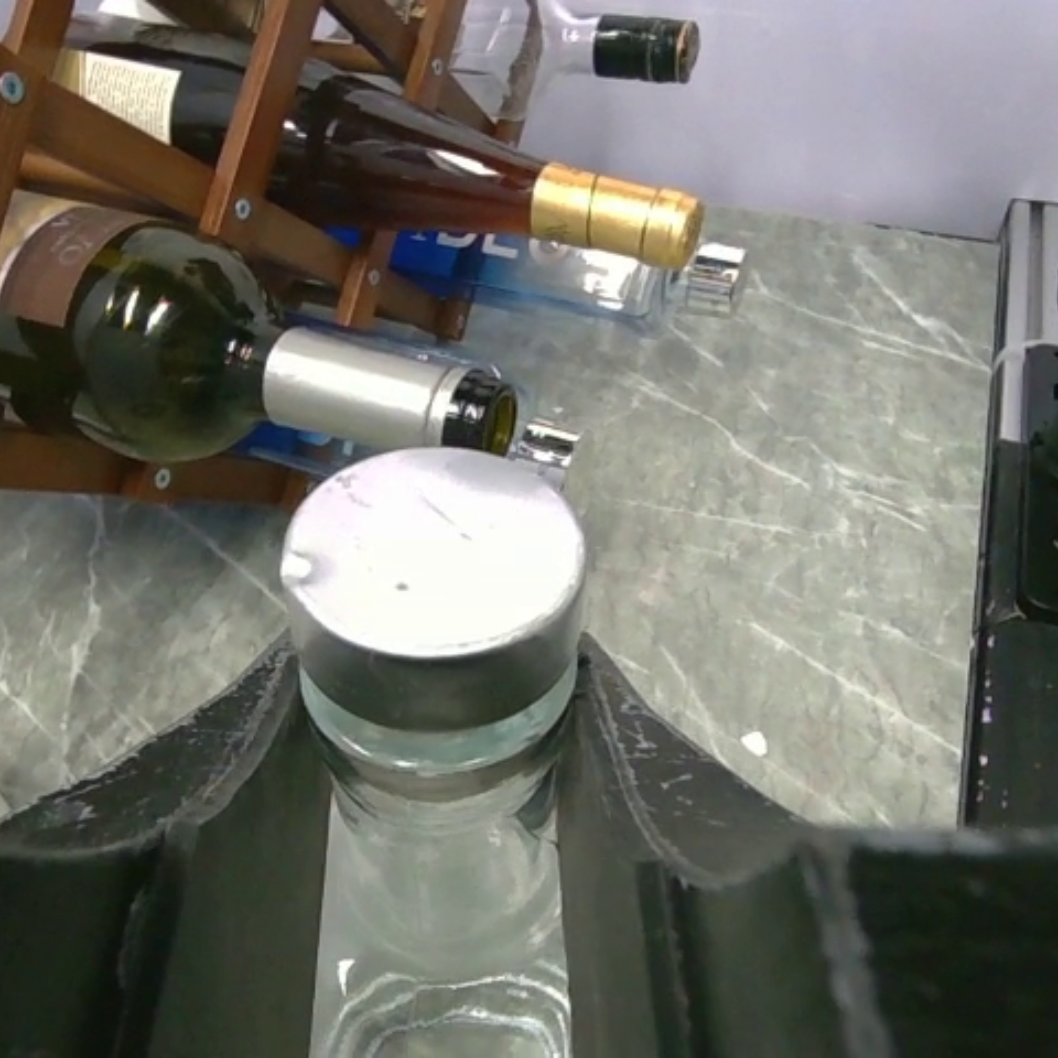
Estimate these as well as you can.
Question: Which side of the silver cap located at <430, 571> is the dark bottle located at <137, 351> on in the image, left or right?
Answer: left

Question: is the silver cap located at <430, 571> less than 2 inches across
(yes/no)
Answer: yes

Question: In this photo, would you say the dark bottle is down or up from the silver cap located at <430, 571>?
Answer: up

